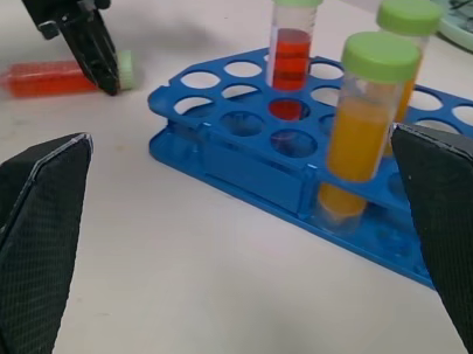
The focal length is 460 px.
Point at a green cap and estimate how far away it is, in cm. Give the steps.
Position in the image: (383, 57)
Edge pixels: (345, 48), (416, 66)
Size in the image = sqrt((416 - 345)^2 + (66 - 48)^2) = 73 px
True size: about 3.2 cm
Distance from the camera = focal length * true size / size in the image = 460 * 3.2 / 73 = 20.2 cm
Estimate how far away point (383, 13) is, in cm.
26.0
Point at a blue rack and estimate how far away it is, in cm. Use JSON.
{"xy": [222, 138], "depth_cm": 27.3}
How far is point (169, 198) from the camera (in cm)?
29.2
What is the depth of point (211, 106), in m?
0.312
